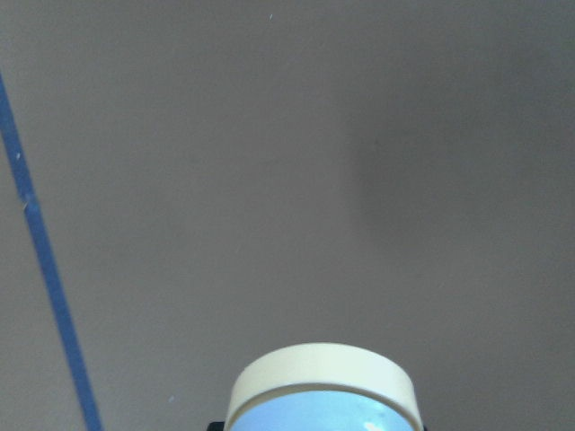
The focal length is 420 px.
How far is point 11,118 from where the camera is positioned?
0.24 metres

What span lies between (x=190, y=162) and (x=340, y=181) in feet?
0.29

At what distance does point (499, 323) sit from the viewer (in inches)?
10.04

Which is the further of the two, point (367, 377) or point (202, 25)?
point (202, 25)

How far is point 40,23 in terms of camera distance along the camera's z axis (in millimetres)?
239

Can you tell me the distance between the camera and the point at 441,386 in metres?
0.26

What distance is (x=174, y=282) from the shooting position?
25.3cm

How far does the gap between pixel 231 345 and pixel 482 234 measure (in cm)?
16.6

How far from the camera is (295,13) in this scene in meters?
0.24

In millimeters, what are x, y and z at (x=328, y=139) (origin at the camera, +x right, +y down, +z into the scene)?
(24, -46, 245)

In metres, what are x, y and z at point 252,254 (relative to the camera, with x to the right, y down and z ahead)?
(-0.021, 0.022, 0.251)

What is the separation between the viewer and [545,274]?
253 millimetres

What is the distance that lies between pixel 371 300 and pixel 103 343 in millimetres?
166

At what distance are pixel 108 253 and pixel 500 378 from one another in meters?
0.25

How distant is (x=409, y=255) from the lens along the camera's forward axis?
251 mm

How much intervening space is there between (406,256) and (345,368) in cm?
15.3

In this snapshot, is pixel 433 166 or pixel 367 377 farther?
pixel 433 166

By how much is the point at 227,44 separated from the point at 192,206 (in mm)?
96

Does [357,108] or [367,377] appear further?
[357,108]

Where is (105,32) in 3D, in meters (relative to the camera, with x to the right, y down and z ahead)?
(-0.105, -0.107, 0.240)

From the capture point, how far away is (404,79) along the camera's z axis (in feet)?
0.80
